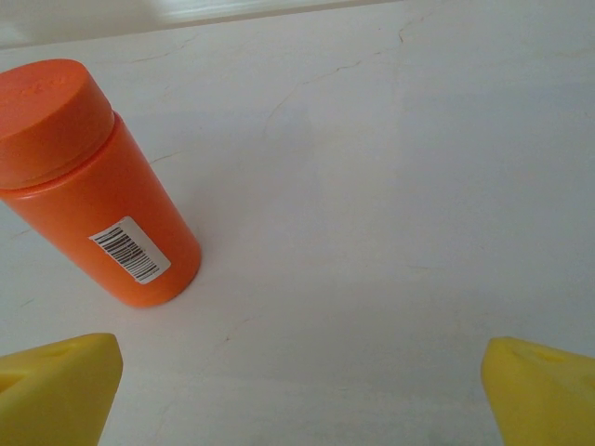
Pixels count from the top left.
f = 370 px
Prompt: If the round orange cap seen at [57, 115] were pushed to the left in the image, would it end up nearer the photo's centre?
Response: no

Prompt: Could a small leftward step, from the camera's view, help line the gripper up with the round orange cap seen at [57, 115]?
Response: yes

